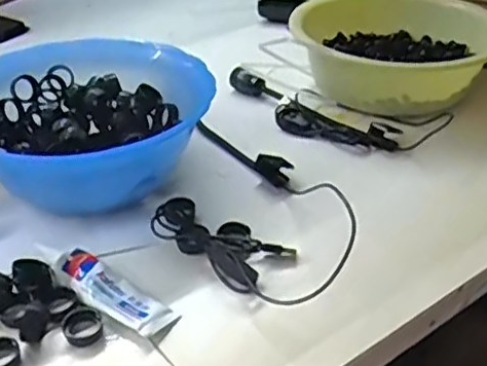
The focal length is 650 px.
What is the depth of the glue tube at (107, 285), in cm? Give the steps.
Edges: (35, 243), (160, 330)
True size: about 11.8 cm
Size in pixels = sqrt((160 - 35)^2 + (330 - 243)^2) = 152 px
Depth = focal length * true size / size in pixels = 650 * 11.8 / 152 = 50.5 cm
